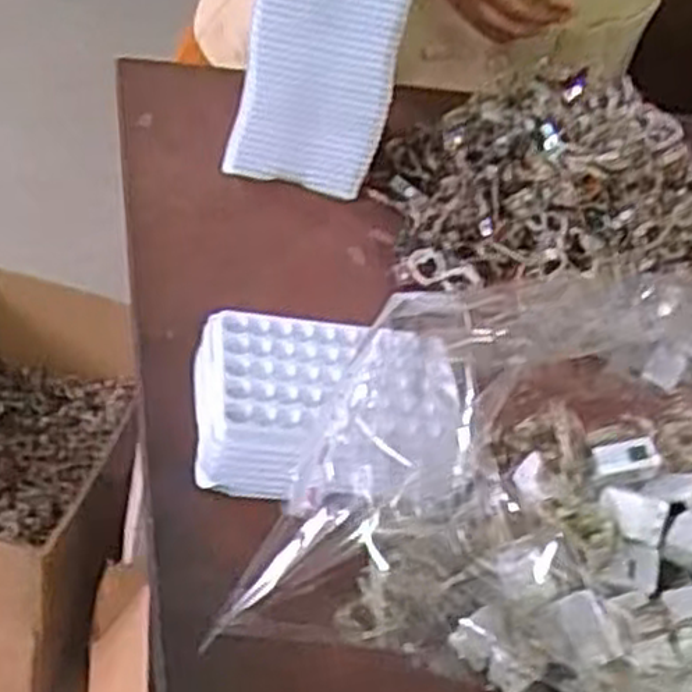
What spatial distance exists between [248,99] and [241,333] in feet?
0.75

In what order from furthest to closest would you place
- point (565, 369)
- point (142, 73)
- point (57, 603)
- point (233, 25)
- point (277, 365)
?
point (57, 603) > point (233, 25) > point (142, 73) > point (565, 369) > point (277, 365)

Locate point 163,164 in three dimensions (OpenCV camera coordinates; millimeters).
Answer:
(-128, -127, 712)

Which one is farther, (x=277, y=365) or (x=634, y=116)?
(x=634, y=116)

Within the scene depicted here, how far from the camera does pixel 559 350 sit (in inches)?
25.05

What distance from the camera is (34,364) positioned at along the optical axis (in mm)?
1258

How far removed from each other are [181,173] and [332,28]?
0.14 meters

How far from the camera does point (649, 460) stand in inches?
17.60

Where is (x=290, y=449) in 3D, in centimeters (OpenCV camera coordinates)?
(-2.6, 4.8, 47.7)

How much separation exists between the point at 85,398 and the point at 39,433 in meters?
0.07

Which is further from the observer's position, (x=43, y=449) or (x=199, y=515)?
(x=43, y=449)

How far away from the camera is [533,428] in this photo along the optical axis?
455 millimetres

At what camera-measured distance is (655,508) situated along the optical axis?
1.382 ft

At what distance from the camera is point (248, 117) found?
0.69 m

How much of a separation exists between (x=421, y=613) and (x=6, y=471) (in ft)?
2.71

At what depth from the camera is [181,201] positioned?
2.224 feet

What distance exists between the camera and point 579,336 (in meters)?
0.64

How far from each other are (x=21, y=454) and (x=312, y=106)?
2.204 feet

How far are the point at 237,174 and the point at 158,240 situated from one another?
10.2cm

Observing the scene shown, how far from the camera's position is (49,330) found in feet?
4.07

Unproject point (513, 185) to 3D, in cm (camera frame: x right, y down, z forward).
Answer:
(10.7, -10.3, 67.5)

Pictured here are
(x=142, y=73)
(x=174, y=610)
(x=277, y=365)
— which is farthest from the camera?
(x=142, y=73)

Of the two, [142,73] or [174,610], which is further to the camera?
[142,73]
